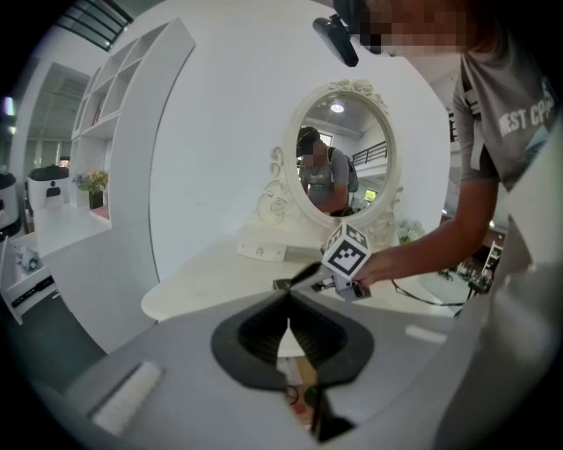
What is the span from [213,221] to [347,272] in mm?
579

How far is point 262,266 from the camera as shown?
42.3cm

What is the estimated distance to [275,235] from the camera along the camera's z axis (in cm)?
49.5

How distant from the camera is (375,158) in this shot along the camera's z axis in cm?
51.9

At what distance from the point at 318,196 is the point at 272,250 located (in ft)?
1.01

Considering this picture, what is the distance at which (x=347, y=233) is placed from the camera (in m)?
0.22

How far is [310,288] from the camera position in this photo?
0.27 metres

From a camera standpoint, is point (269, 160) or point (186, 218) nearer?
point (269, 160)

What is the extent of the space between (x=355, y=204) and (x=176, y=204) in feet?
2.88

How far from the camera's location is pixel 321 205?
568 mm

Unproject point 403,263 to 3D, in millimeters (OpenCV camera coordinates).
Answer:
(234, 77, 202)

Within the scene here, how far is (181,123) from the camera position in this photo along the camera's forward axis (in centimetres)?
46.1

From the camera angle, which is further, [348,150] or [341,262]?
[348,150]

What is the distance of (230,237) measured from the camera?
571 millimetres

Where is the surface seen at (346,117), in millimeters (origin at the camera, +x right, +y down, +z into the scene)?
(283, -485, 470)

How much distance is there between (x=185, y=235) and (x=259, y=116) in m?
0.67

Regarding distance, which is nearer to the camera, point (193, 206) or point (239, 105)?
point (239, 105)

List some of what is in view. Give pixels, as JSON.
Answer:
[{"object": "oval mirror", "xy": [339, 158]}]
